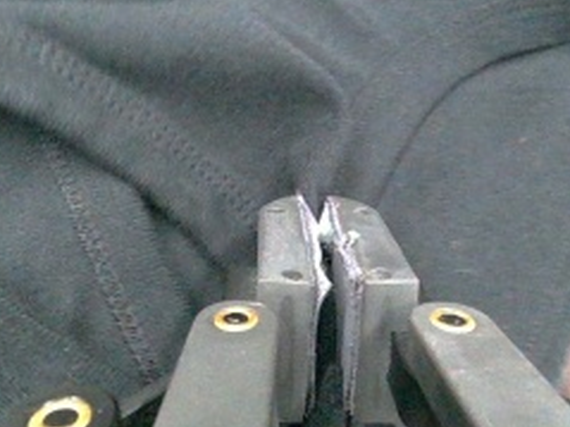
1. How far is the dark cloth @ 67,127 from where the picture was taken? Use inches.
4.4in
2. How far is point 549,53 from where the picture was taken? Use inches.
7.1in
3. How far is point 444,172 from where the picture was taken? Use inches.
5.5in
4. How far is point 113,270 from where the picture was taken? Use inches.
4.0in
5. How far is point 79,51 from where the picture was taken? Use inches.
4.7in
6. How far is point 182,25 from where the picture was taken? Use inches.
4.8in
